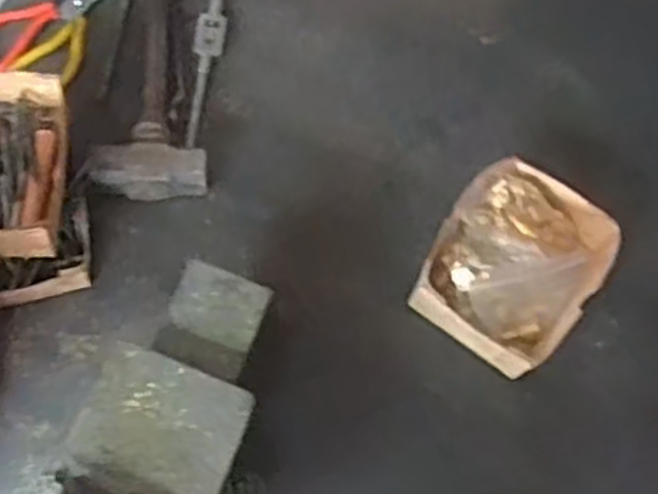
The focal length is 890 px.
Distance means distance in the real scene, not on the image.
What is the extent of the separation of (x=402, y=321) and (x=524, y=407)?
0.14 metres

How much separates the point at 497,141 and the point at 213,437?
0.48 m

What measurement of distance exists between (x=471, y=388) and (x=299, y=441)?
172 mm

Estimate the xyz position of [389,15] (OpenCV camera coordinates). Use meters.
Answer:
(0.065, -0.254, 0.993)

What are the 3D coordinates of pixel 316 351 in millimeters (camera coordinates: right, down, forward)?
(-12, 97, 827)

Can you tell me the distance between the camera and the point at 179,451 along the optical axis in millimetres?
611

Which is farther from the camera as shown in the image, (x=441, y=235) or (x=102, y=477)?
(x=441, y=235)

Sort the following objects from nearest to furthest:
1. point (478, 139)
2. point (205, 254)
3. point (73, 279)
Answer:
point (73, 279), point (205, 254), point (478, 139)

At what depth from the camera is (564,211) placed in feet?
2.85

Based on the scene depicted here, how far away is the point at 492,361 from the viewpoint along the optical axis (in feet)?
2.71

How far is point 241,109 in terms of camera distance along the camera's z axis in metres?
0.89

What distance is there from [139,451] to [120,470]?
1.8 centimetres

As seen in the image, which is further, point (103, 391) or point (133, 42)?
point (133, 42)

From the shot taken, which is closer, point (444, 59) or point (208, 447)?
point (208, 447)

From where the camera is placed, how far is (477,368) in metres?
0.86

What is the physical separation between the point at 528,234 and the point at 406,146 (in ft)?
0.56

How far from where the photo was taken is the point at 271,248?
849 mm

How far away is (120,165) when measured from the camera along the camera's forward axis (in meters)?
0.81

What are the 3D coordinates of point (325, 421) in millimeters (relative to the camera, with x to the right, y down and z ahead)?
(-4, 159, 810)

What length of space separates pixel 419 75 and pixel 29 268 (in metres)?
0.46

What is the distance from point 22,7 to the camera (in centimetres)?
90.7

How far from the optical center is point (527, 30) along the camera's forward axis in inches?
38.43

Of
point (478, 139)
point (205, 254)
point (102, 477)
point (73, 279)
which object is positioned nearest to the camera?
point (102, 477)
